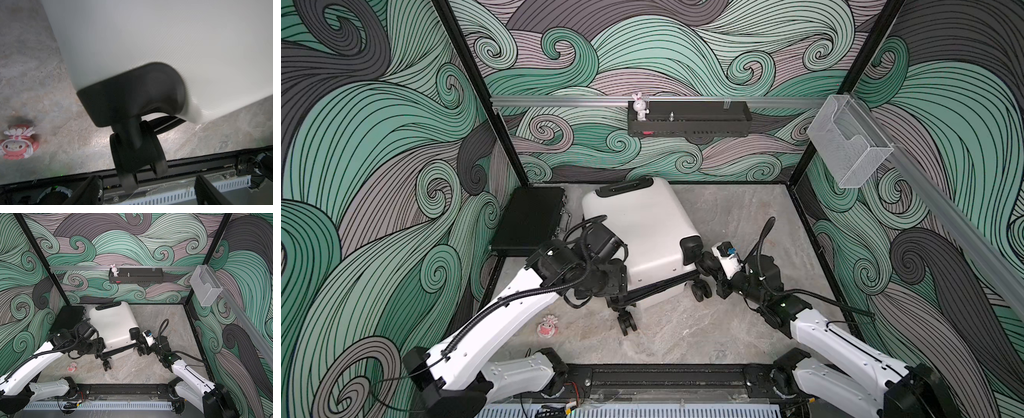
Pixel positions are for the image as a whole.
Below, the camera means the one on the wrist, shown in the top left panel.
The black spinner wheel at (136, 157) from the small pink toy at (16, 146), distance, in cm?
~25.9 centimeters
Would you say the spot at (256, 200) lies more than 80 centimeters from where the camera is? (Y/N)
N
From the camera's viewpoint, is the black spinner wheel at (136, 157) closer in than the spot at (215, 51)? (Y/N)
N
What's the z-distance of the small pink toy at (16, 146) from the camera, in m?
~0.244 meters
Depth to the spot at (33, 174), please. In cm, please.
~29.2 centimeters
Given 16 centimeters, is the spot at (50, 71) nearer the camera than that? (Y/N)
N
